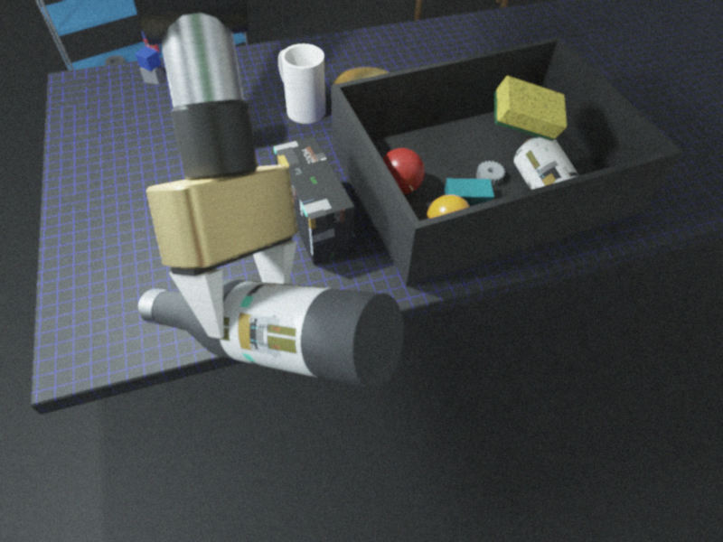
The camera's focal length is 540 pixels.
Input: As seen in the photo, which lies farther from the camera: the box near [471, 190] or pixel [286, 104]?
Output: pixel [286, 104]
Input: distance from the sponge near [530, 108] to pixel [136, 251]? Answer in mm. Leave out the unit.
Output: 588
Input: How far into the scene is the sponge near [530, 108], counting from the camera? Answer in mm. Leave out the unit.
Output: 752
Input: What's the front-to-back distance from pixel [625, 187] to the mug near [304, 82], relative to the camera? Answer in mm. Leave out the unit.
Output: 121
